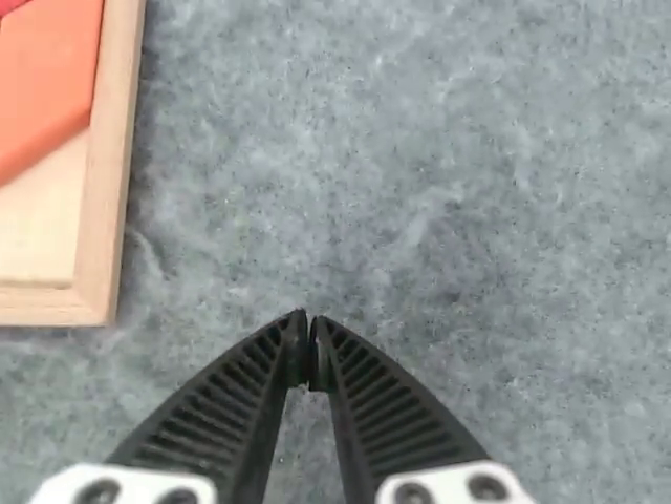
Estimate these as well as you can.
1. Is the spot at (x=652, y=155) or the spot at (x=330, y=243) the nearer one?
The spot at (x=330, y=243)
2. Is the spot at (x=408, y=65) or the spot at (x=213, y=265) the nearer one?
The spot at (x=213, y=265)
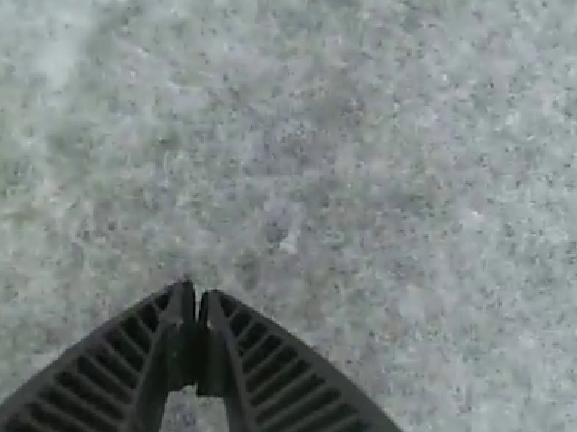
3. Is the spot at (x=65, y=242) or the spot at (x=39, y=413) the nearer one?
The spot at (x=39, y=413)
